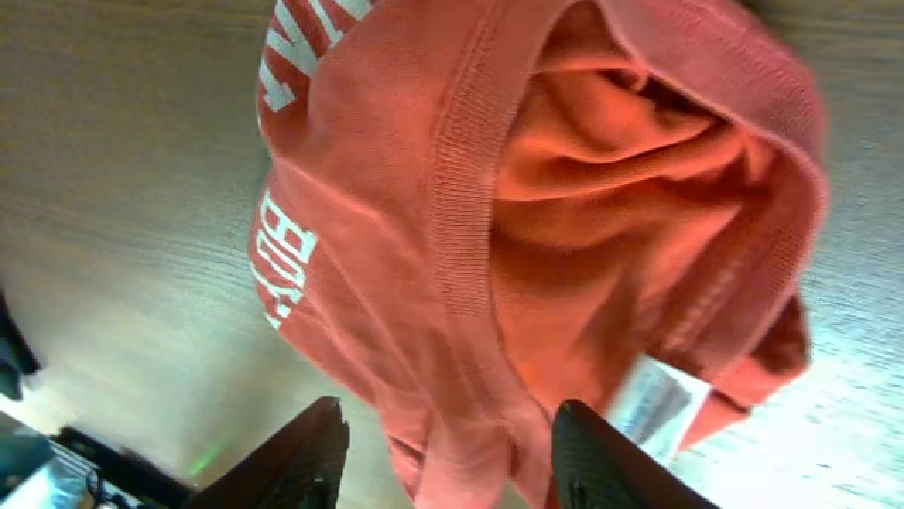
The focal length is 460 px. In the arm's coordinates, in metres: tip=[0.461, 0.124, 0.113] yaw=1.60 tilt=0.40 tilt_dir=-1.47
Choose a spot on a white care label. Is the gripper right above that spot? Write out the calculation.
White care label: pixel (660, 396)
Spot straight below the gripper: (536, 263)
Gap right in the image ~ 0.047 m
Gap up in the image ~ -0.038 m
Image right, in the arm's axes = (cos(yaw), sin(yaw)) = (cos(1.60), sin(1.60)) = (-0.029, 1.000)
Image up, in the arm's axes = (-sin(yaw), cos(yaw)) = (-1.000, -0.029)
Move = gap right * image right + gap up * image up = 0.047 * (-0.029, 1.000) + (-0.038) * (-1.000, -0.029) = (0.037, 0.048) m
Goal = tip + move = (0.461, 0.124) + (0.037, 0.048) = (0.498, 0.172) m
Length of the move = sqrt(0.037**2 + 0.048**2) = 0.061 m
Lined up (within 0.02 m)? 0.061 >= 0.02, so no
